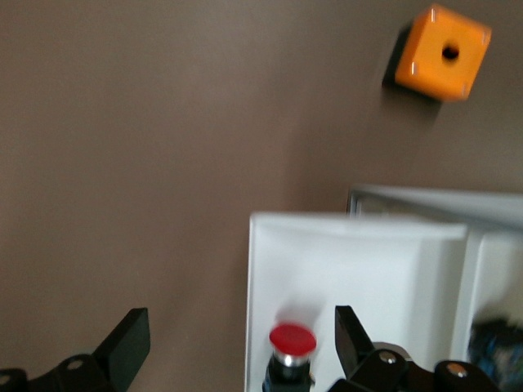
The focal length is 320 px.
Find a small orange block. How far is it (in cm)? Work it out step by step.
Position in the image: (447, 44)
Edge pixels: (407, 40), (478, 68)
Size in pixels = √((478 − 407)² + (68 − 40)²) = 76 px
True size ≈ 8.4 cm
Distance from the camera = focal length × true size ÷ size in pixels = 320 × 8.4 ÷ 76 = 35.4 cm
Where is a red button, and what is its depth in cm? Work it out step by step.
Position in the image: (292, 339)
Edge pixels: (270, 339), (315, 339)
Size in pixels = 315 − 270 = 45 px
True size ≈ 3.6 cm
Distance from the camera = focal length × true size ÷ size in pixels = 320 × 3.6 ÷ 45 = 25.6 cm
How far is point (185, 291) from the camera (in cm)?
41.7
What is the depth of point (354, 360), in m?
0.12
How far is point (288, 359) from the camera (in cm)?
24.9
